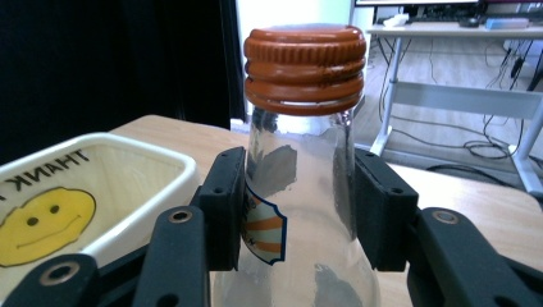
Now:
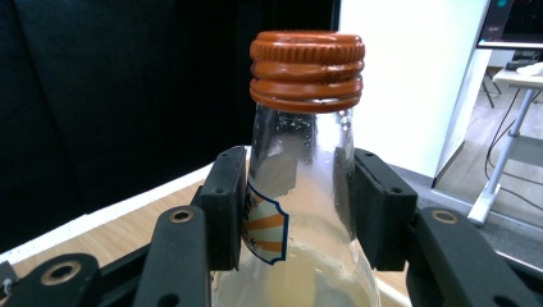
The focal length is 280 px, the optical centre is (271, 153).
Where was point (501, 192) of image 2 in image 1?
[392, 133]
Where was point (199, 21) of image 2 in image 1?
out of view
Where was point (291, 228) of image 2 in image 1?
moved
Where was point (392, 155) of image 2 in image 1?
hidden
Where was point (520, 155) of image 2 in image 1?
[401, 98]
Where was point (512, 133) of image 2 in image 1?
[392, 80]
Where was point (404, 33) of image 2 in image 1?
out of view
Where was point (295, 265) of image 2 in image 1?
moved
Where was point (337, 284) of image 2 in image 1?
moved
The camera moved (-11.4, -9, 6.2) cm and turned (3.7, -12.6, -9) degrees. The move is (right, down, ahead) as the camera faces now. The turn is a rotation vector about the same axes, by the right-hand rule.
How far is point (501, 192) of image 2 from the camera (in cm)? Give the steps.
In image 1: (392, 133)
Lens distortion: small
Without the rotation = (392, 133) rotated by (-3.7, 12.6, 9) degrees = (474, 177)
Parallax in x = 474 - 501 = -27 px
Pixels from centre = 474 - 271 = 203 px
Depth = (focal length × move right - pixels from centre × move ahead) / parallax = (280 × (-11.4) - 203 × 6.2) / (-27) = (-3192 - 1258.6) / (-27) = -4450.6 / (-27) = 164.8 cm
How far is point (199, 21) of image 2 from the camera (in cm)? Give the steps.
In image 1: out of view, so can't triangulate
Estimated depth ≈ 128.4 cm
